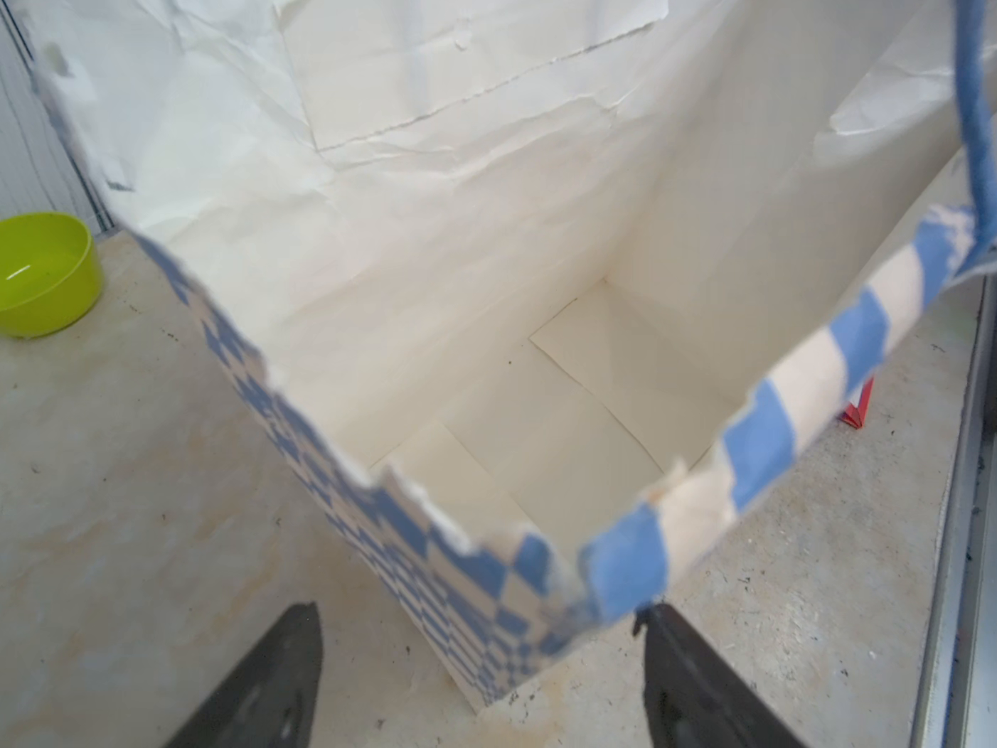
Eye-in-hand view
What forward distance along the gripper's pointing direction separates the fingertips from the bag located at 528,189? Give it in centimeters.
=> 17.7
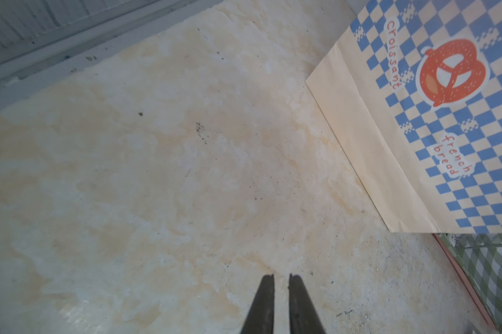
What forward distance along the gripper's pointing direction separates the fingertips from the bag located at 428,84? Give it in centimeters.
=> 13.9
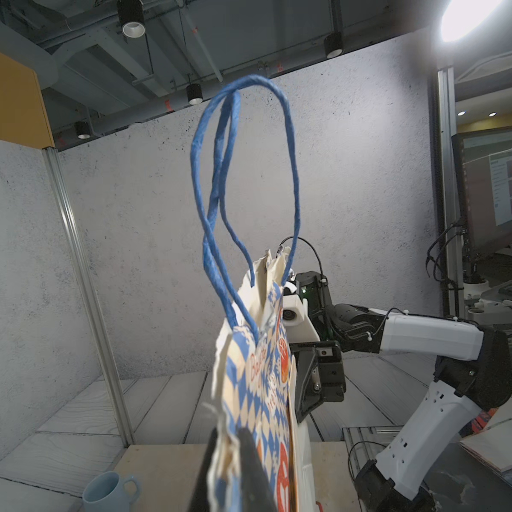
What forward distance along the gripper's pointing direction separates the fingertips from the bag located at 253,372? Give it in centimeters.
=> 3.2
